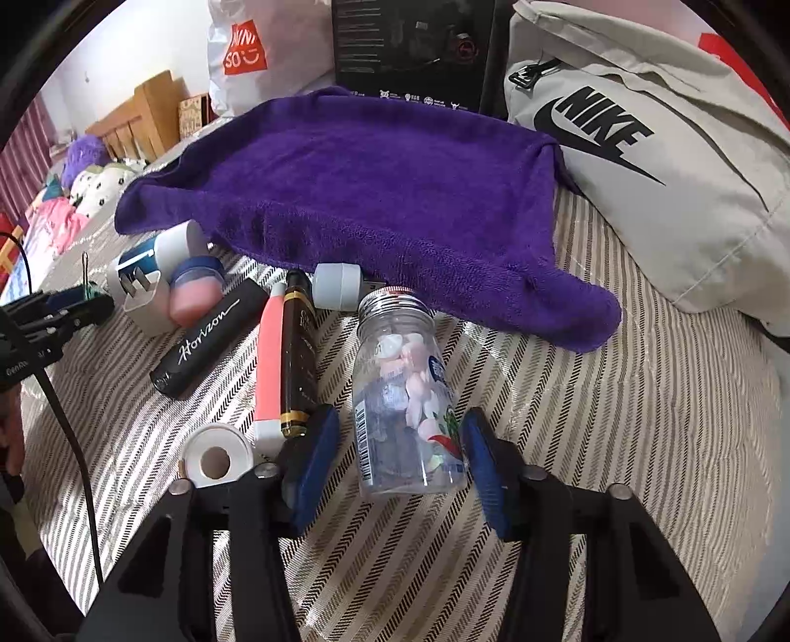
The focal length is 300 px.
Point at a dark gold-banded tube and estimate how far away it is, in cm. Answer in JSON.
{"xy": [300, 356], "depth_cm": 12.0}
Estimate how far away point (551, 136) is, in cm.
20.7
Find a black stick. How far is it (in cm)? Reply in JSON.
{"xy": [210, 343], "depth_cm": 13.1}
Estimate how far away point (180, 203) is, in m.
0.16
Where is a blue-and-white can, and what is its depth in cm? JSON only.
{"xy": [168, 247], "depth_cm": 13.8}
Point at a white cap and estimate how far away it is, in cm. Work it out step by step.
Pixel: (338, 287)
Opposite edges: (336, 309), (338, 263)
Span in pixels = √((338 − 336)² + (309 − 263)²) = 46 px
Physical span ≈ 2.2 cm
Depth = focal length × physical span / span in pixels = 300 × 2.2 / 46 = 14.3 cm
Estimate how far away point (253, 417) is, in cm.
12.1
